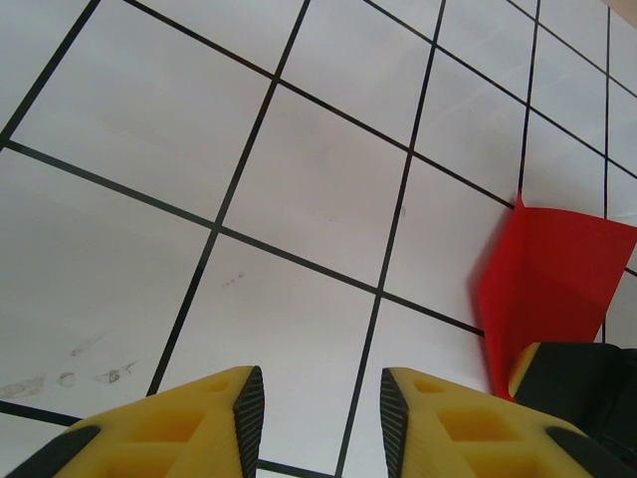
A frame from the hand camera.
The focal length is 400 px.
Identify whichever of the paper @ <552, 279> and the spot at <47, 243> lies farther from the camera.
the paper @ <552, 279>
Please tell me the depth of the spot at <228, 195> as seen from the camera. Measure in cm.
20.7 cm
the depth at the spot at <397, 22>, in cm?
28.7 cm
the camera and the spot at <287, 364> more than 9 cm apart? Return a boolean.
true
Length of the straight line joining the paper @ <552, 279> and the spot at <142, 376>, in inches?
11.0 in
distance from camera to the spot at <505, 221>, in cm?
28.6 cm
